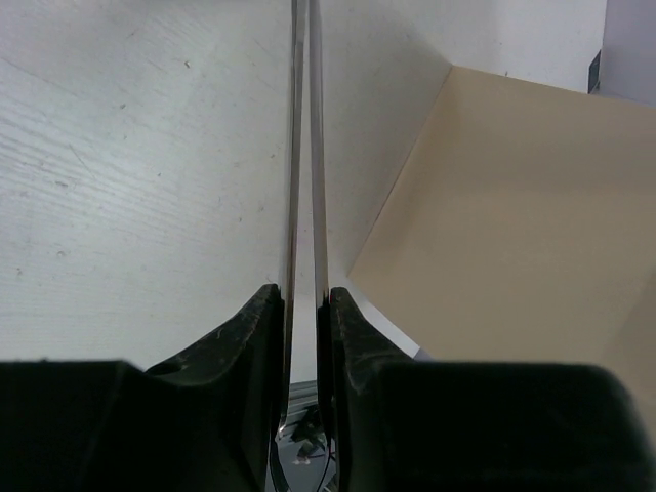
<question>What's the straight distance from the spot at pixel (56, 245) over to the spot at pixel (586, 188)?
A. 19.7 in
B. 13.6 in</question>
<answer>B. 13.6 in</answer>
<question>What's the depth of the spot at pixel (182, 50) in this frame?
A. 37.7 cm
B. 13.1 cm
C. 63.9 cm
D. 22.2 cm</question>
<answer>D. 22.2 cm</answer>
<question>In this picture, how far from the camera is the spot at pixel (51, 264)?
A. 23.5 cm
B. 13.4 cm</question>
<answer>A. 23.5 cm</answer>
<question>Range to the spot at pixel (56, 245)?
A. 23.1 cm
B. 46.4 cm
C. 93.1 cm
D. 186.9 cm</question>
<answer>A. 23.1 cm</answer>
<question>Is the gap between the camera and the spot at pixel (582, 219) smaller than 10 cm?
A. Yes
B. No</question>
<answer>B. No</answer>
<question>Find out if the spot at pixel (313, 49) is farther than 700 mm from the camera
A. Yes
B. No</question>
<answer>B. No</answer>
